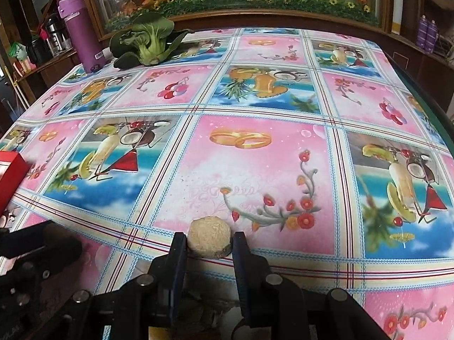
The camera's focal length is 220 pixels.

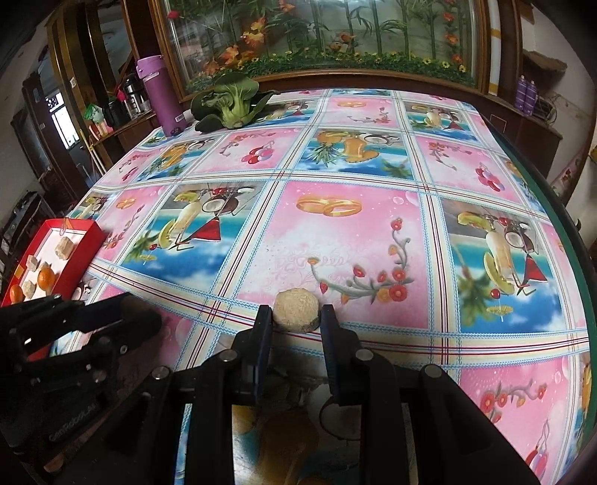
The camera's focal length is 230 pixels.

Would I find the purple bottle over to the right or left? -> left
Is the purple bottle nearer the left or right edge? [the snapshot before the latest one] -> left
